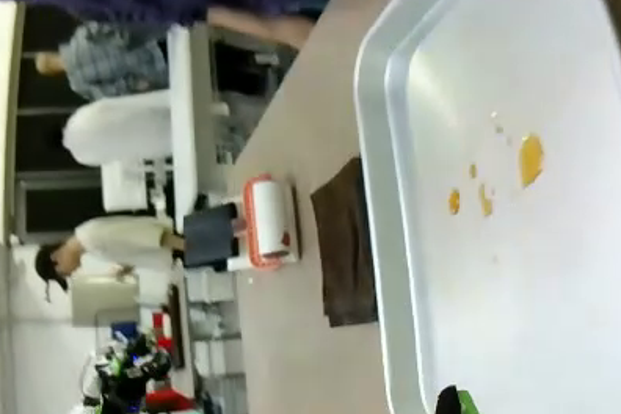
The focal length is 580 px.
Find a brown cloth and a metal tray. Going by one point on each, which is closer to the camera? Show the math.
Brown cloth: at (347, 290), depth ≈ 61.5 cm
Metal tray: at (535, 305), depth ≈ 32.9 cm
Comparison: 32.9 < 61.5
Closer to the camera: metal tray
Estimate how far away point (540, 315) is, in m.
0.32
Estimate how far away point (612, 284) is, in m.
0.26
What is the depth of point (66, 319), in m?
5.44
